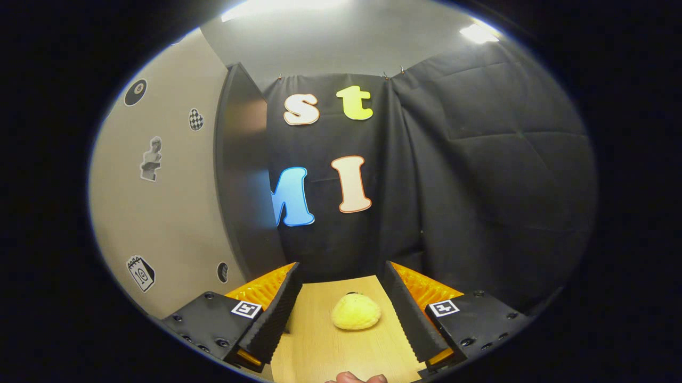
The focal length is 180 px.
- Checking: how far is pixel x=412, y=126 from my camera right now, in cm?
= 76.1
- Judging by depth only, is pixel x=432, y=176 nearer to the viewer than pixel x=398, y=147? Reply YES or NO.
= YES
- how far away is pixel x=317, y=204 from the camera in this shot
I need it in cm.
= 82.8
- What's the as-the-crow-flies distance from pixel x=317, y=204 to pixel x=398, y=147, in cm?
= 53.6
- the depth at pixel x=343, y=147, in cm?
= 85.1
- What is the depth value of pixel x=312, y=184, in cm?
= 82.3
- What's the distance to pixel x=374, y=227 from the camera position, in cm?
= 86.8
